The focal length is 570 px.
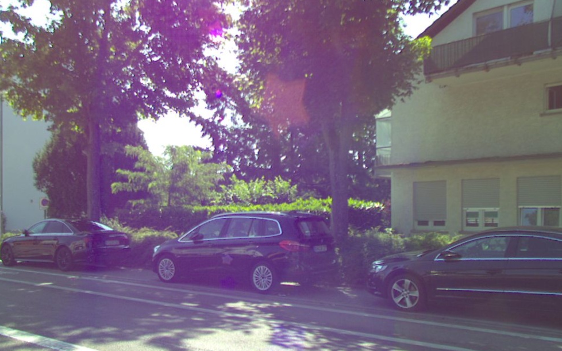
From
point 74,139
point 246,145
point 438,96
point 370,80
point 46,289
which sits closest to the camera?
point 46,289

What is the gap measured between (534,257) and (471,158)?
458 inches

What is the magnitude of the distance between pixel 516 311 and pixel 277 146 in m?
26.8

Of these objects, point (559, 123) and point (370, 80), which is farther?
point (559, 123)

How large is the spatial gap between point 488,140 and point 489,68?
243 centimetres

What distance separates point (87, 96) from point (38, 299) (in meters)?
9.83

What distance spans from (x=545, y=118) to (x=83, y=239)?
14045mm

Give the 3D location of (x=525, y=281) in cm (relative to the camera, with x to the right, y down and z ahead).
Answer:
(353, 151, 876)

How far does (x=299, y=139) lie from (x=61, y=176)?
17.9 m

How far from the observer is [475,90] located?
19.9 meters

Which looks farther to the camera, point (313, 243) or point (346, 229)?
point (346, 229)

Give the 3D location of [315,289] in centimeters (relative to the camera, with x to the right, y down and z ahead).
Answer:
(71, 233, 1211)

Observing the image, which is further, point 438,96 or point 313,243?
point 438,96

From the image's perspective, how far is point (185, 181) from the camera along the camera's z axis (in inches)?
999

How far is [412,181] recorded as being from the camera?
2134 centimetres

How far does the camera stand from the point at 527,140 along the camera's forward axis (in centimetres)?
1872

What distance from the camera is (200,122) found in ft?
119

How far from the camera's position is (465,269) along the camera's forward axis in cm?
914

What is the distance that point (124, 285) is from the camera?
494 inches

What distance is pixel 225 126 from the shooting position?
37.6 meters

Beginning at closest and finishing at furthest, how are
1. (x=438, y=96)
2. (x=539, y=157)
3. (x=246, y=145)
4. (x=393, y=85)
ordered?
1. (x=393, y=85)
2. (x=539, y=157)
3. (x=438, y=96)
4. (x=246, y=145)

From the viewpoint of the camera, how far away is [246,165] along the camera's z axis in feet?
121

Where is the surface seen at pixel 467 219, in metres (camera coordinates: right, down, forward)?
(6.19, 1.46, 20.01)
